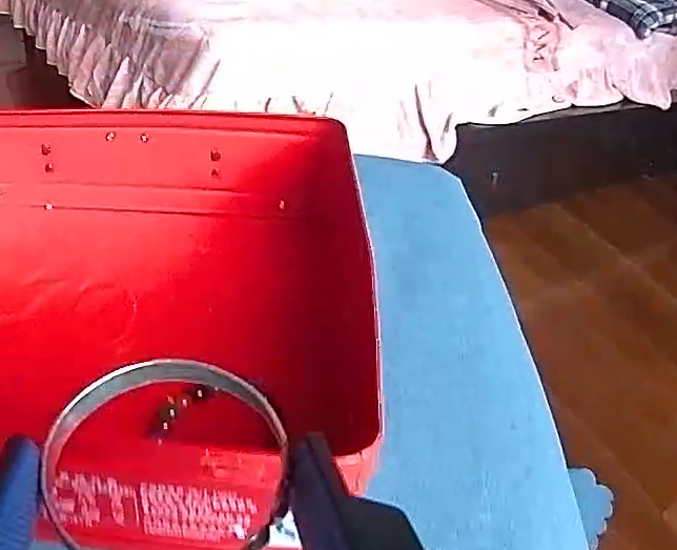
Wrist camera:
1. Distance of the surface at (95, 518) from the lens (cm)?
About 19.0 cm.
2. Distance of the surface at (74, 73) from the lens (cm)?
About 130.3 cm.
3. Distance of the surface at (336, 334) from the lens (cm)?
About 29.3 cm.
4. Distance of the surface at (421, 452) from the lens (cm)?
About 26.4 cm.
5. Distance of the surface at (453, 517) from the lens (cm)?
About 24.0 cm.
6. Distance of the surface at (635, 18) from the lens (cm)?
About 143.1 cm.
